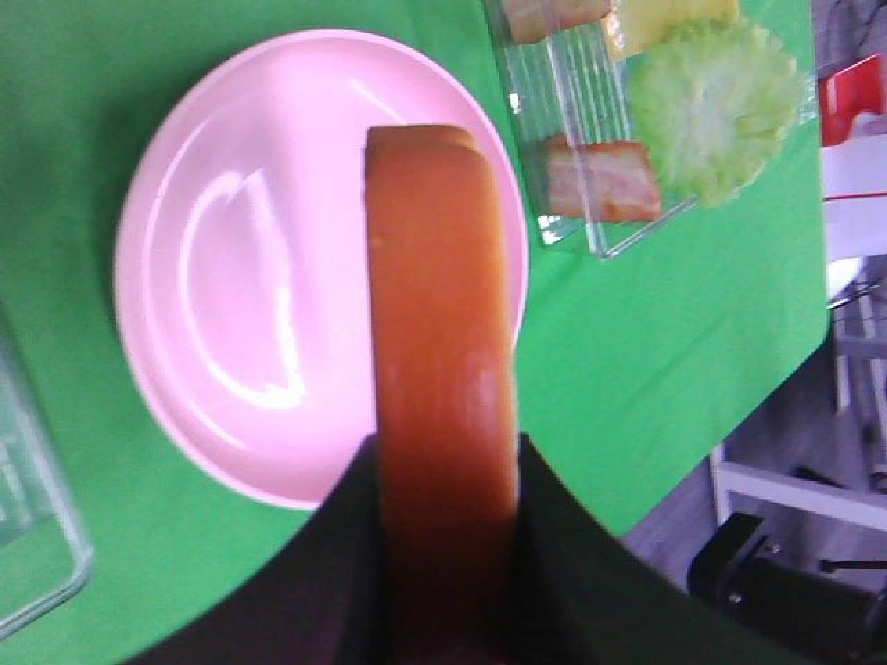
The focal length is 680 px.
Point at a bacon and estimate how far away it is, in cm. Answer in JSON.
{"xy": [617, 172], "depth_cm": 36.0}
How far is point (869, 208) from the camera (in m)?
1.605
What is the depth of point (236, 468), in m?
0.274
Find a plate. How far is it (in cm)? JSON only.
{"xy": [241, 294], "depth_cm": 29.4}
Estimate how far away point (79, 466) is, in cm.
25.9
